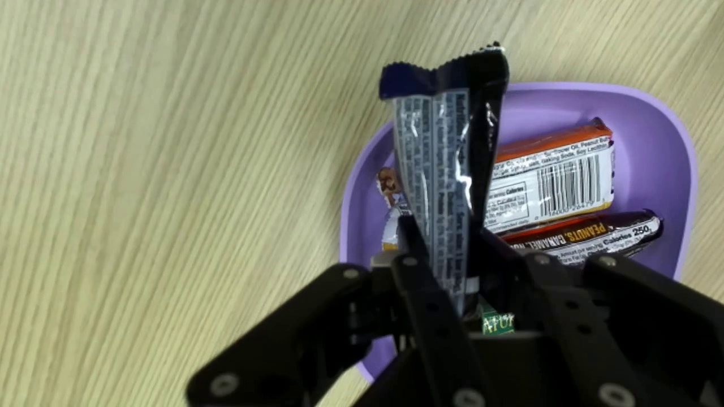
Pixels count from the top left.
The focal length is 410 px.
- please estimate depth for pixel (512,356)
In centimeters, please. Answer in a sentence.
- The depth of pixel (512,356) is 8.8 centimeters.
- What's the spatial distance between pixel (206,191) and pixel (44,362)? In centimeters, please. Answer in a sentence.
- The distance from pixel (206,191) to pixel (44,362) is 14.3 centimeters.
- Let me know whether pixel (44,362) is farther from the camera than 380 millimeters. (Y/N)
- N
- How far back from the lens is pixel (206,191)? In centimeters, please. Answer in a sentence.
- Looking through the camera, pixel (206,191) is about 21.6 centimeters away.
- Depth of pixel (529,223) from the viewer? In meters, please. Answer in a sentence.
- The depth of pixel (529,223) is 0.207 meters.
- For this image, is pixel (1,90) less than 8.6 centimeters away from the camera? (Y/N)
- N
